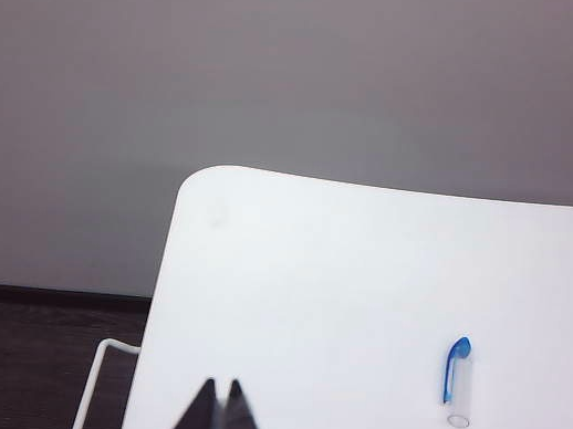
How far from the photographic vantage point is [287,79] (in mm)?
783

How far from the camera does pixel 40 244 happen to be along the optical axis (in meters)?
1.05

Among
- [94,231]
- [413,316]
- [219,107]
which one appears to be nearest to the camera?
[413,316]

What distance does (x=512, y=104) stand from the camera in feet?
2.67

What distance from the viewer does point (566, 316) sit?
386mm

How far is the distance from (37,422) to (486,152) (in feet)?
3.14

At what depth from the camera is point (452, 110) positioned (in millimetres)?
821

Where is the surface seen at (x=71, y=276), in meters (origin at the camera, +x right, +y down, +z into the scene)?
(-0.481, 0.140, 1.116)

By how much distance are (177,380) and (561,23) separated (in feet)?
2.38

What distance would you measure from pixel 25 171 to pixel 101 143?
0.17 meters

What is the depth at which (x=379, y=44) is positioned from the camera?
74.6 centimetres

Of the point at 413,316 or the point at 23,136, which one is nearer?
the point at 413,316

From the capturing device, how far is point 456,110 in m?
0.82

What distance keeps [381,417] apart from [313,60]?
1.901ft

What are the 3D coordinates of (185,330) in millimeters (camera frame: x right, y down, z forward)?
(-67, 77, 335)

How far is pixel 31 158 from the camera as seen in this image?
0.89m

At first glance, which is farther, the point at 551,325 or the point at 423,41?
the point at 423,41
